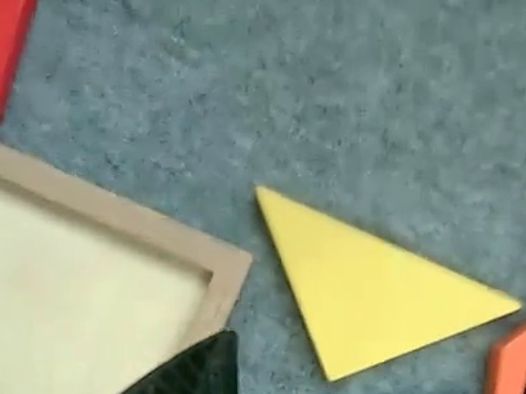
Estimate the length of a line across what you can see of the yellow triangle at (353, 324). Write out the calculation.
Real size ≈ 4.8 cm
Endpoints: (329, 379), (390, 244)
Size in the image = √((390 - 329)² + (379 - 244)²) = 148 px
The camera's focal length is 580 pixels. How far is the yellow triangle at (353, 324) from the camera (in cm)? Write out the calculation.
Distance = focal length × real size / size in the image = 580 × 4.8 / 148 = 18.8 cm
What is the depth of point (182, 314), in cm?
18.9
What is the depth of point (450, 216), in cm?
20.1
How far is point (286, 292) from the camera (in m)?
0.194
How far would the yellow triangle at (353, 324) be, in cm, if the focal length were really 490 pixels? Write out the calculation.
Distance = focal length × real size / size in the image = 490 × 4.8 / 148 = 15.9 cm
